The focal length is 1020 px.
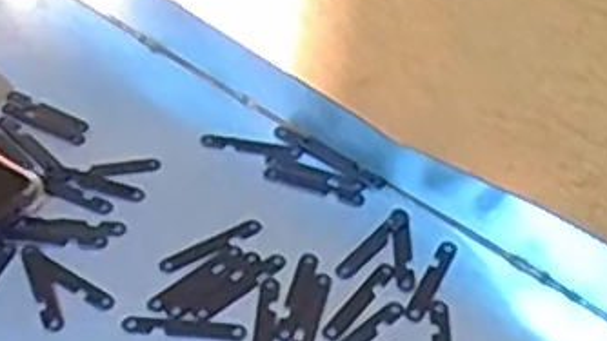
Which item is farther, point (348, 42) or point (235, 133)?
point (348, 42)

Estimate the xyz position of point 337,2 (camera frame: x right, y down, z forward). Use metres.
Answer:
(0.051, -0.250, 1.543)

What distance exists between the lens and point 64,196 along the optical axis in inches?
19.55

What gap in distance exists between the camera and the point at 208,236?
1.557 ft

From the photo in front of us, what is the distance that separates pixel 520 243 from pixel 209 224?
5.75 inches

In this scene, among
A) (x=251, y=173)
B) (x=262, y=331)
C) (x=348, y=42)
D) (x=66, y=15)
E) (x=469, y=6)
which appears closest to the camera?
(x=262, y=331)

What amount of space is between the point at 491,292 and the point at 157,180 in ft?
0.567

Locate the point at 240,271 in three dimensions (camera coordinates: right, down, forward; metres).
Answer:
(-0.028, 0.045, 0.459)

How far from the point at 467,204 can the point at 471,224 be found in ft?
0.035

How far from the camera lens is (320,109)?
1.737 feet

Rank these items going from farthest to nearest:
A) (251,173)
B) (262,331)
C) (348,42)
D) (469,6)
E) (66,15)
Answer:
(348,42)
(469,6)
(66,15)
(251,173)
(262,331)

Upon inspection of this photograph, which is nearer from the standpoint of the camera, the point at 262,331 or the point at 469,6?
the point at 262,331

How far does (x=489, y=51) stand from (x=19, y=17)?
0.856 meters

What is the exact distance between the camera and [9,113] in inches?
21.31

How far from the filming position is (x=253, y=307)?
446 millimetres

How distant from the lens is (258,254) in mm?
467

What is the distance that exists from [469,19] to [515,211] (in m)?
0.931

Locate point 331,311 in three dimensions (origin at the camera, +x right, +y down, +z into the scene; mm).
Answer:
(12, 62, 445)

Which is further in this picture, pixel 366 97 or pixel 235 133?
pixel 366 97

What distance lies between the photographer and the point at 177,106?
54.7 centimetres

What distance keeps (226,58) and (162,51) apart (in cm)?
4.4

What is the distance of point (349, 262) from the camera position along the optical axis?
46.6 centimetres

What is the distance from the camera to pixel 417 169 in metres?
0.508
